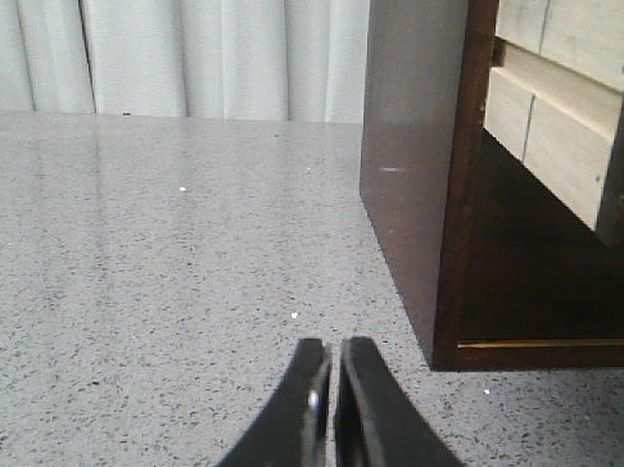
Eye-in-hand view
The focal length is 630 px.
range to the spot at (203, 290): 358 millimeters.
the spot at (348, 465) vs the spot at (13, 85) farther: The spot at (13, 85).
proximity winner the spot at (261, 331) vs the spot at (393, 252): The spot at (261, 331).
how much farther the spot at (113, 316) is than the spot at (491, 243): 63 millimeters.
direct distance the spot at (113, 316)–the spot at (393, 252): 159 millimeters.
